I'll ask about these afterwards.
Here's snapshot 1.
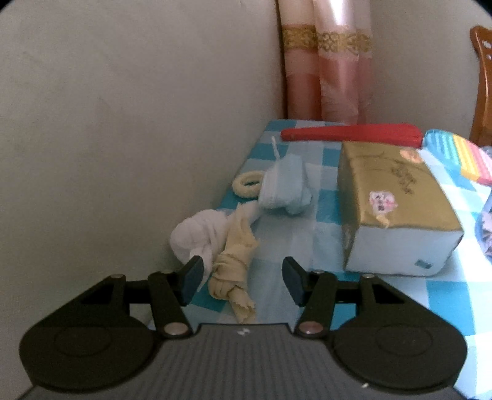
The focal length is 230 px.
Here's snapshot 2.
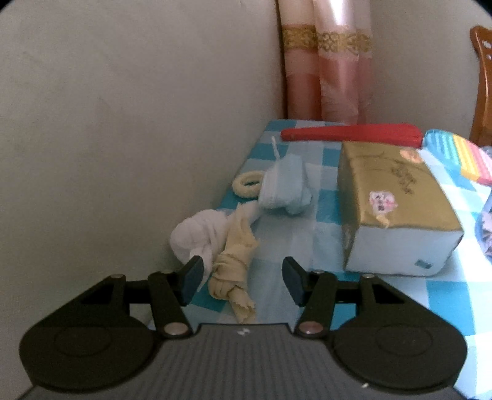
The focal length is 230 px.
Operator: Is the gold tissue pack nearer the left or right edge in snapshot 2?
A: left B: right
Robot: B
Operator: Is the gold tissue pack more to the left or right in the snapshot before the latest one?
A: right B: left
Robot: A
